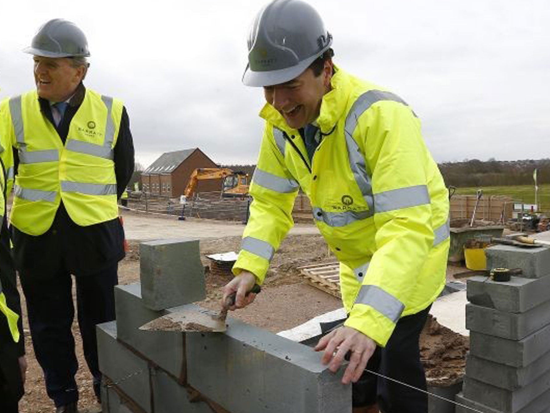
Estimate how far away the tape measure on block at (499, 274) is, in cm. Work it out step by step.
Edges: (489, 274), (511, 274)
Actual span ~ 14.6 cm
Span in pixels = 511 - 489 = 22 px
Focal length ~ 500 px
Depth = focal length * actual span / span in pixels = 500 * 14.6 / 22 = 331.8 cm
